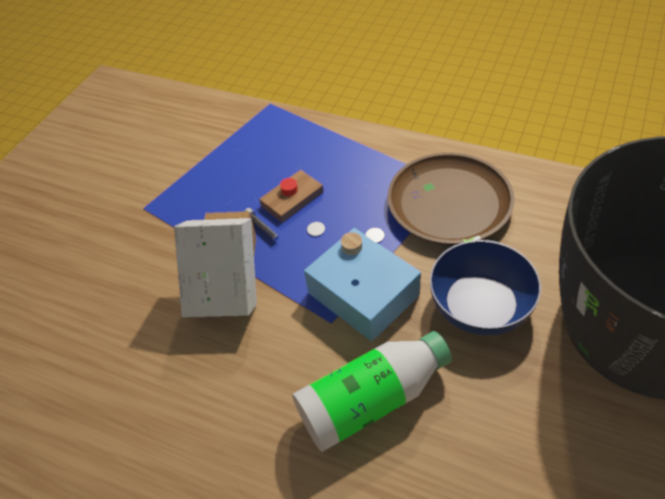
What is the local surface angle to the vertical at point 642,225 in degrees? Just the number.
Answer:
14
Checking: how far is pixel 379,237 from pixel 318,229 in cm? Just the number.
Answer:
6.5
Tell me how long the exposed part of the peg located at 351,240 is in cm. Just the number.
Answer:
1.0
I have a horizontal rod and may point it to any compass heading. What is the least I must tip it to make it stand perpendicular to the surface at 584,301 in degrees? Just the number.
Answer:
6
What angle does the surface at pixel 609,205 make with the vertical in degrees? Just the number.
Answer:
9
